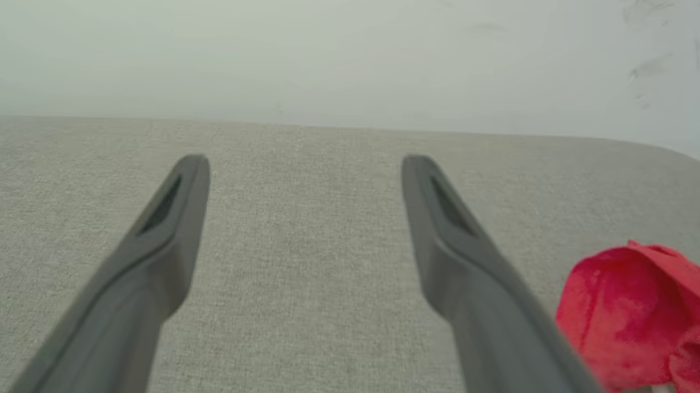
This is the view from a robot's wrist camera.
Prompt: what depth is the point at 471,92 at
Reply in plain English.
Response: Along the camera's viewing axis, the point at 471,92 is 0.663 metres out.

Prompt: Does the camera see the point at 83,220 from a shorter distance than the point at 610,262? Write 1 for yes and 0 for no.
Response: 0

Prompt: Work out how far the point at 468,18 is from the camera's viewpoint. Reply in plain English.
Response: The point at 468,18 appears at a camera distance of 0.608 metres.

Prompt: Quick one: the point at 104,95 or the point at 680,317, which is farther out from the camera? Reply in plain English.
Response: Between the point at 680,317 and the point at 104,95, the one lying at greater depth is the point at 104,95.

Prompt: Give an estimate of the distance between the point at 610,262 and the point at 468,18. Reply in plain English.
Response: The straight-line distance between the point at 610,262 and the point at 468,18 is 0.407 metres.

Prompt: How far away from the viewer does the point at 385,335 sit? Reply in plain English.
Response: Along the camera's viewing axis, the point at 385,335 is 0.296 metres out.

